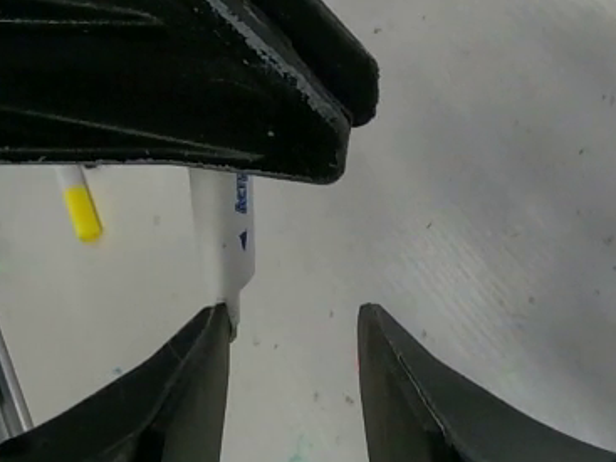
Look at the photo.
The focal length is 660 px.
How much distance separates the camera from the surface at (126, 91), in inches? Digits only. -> 4.0
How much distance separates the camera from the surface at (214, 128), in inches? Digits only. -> 4.1
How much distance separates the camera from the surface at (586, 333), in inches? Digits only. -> 8.2
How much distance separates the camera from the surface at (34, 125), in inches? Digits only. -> 4.2
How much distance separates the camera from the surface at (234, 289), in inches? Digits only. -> 5.5
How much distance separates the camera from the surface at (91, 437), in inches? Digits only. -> 3.0
